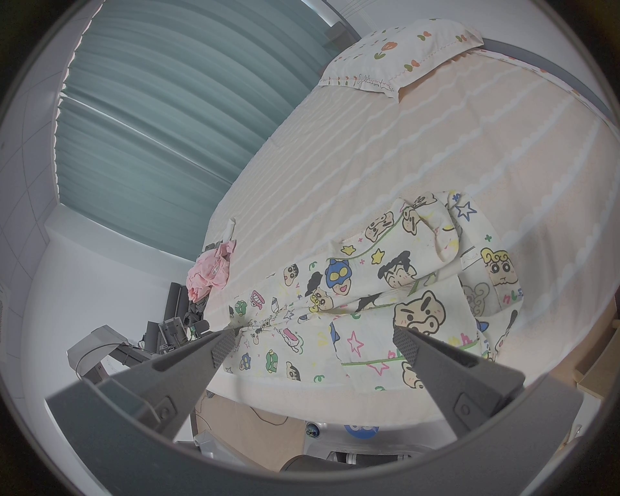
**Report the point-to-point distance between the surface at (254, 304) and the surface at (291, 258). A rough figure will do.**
About 15cm apart.

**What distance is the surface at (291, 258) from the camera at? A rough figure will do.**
Its depth is about 37cm.

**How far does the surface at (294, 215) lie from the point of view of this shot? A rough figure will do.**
42cm, roughly.

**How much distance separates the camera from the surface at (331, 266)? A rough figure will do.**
About 24cm.

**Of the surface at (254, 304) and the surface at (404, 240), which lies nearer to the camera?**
The surface at (404, 240) is in front.

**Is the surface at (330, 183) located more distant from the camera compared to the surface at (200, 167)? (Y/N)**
N.

